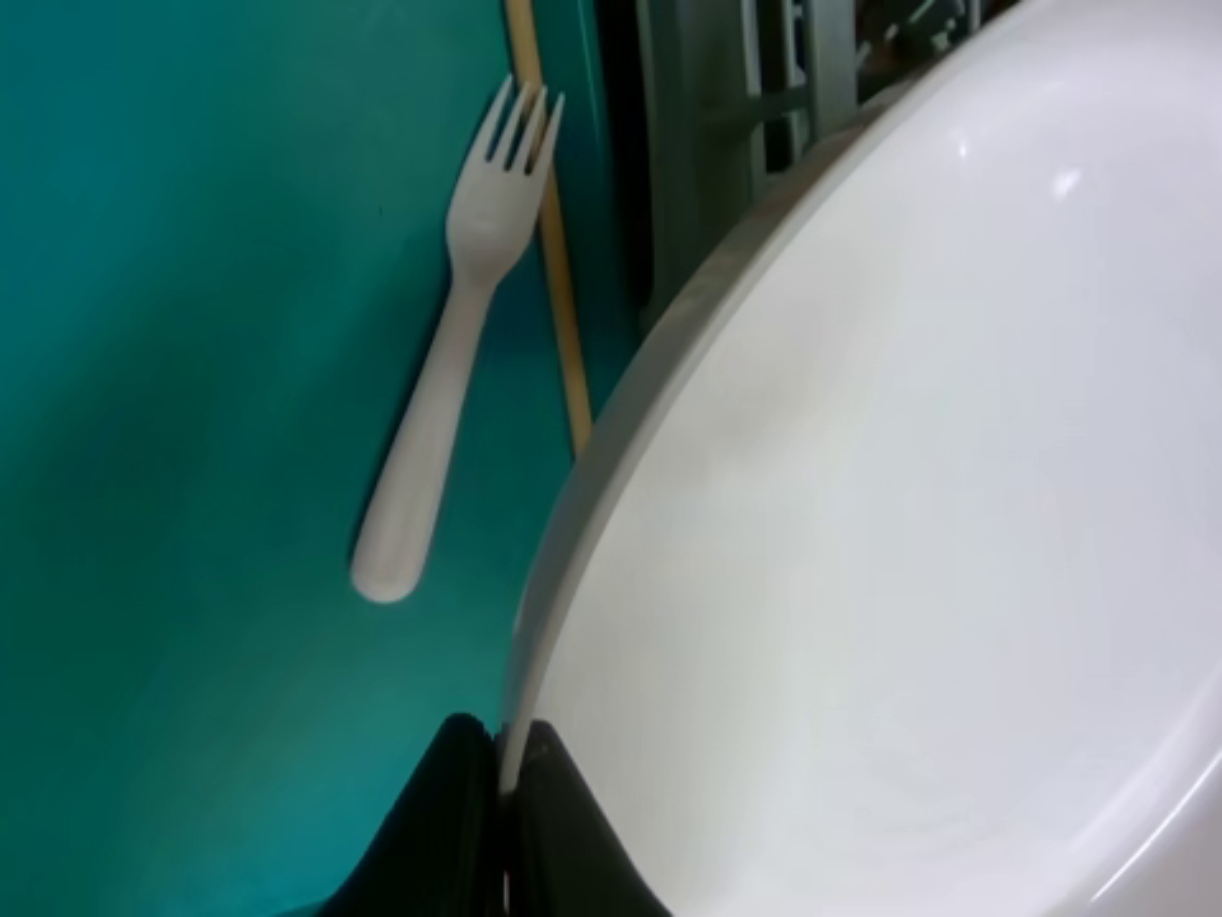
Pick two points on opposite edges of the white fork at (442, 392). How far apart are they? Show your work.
Real size ~ 16.1 cm
Edges: (385, 601), (528, 85)
Size in the image = sqrt((528 - 385)**2 + (601 - 85)**2) = 535 px
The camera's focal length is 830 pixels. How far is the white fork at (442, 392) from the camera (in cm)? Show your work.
Depth = focal length * real size / size in the image = 830 * 16.1 / 535 = 25.0 cm
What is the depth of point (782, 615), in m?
0.108
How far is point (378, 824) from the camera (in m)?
0.293
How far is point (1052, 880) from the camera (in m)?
0.153
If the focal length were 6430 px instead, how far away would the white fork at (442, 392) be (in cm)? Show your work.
Depth = focal length * real size / size in the image = 6430 * 16.1 / 535 = 193.5 cm
